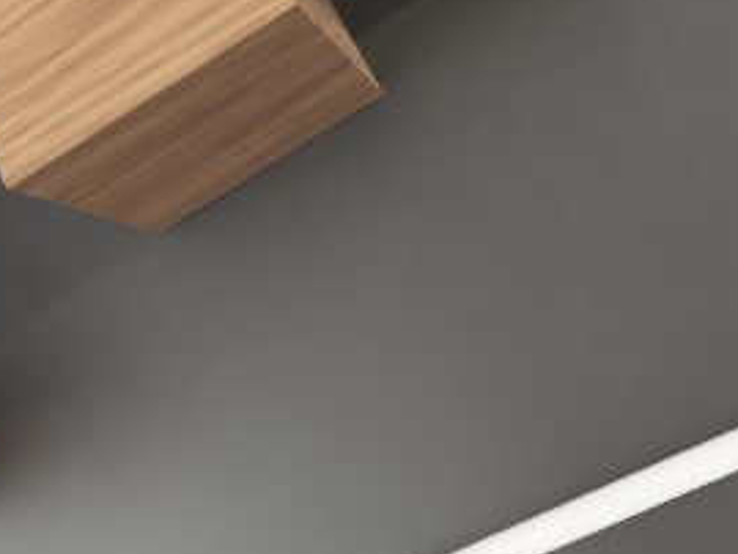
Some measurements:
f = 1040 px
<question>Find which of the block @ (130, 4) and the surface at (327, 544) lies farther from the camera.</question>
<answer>The surface at (327, 544).</answer>
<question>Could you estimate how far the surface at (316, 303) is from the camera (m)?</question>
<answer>0.212 m.</answer>
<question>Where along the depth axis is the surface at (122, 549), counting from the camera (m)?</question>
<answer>0.218 m.</answer>
